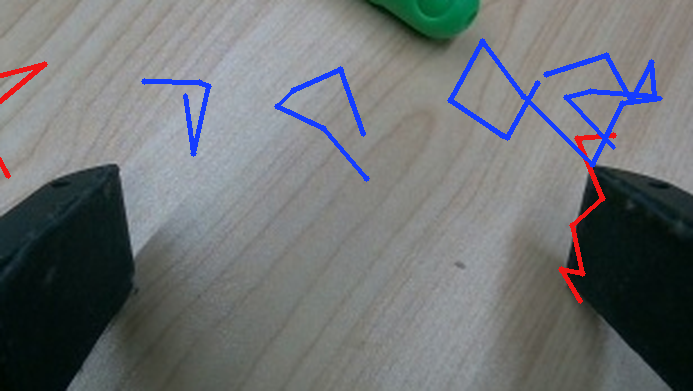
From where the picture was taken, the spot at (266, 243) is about 10 centimetres away.
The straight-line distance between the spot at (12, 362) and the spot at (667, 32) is 15 centimetres.
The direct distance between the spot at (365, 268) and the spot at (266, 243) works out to 2 centimetres.
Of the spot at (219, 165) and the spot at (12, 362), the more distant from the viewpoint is the spot at (219, 165).
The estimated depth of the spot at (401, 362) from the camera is 9 centimetres.
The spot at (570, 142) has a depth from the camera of 11 centimetres.
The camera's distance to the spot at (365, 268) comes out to 10 centimetres.
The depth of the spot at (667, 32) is 13 centimetres.
